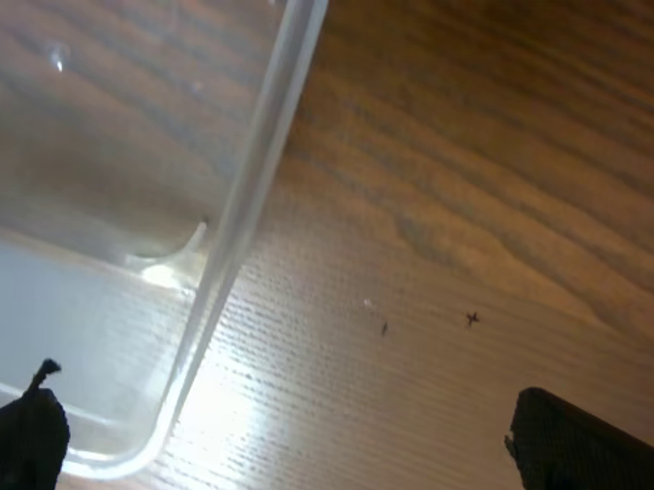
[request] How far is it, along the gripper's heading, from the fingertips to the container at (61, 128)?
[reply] about 4.9 inches
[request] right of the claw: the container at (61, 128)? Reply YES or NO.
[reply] NO
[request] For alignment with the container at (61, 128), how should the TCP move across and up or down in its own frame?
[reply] left 3.7 inches, up 1.5 inches
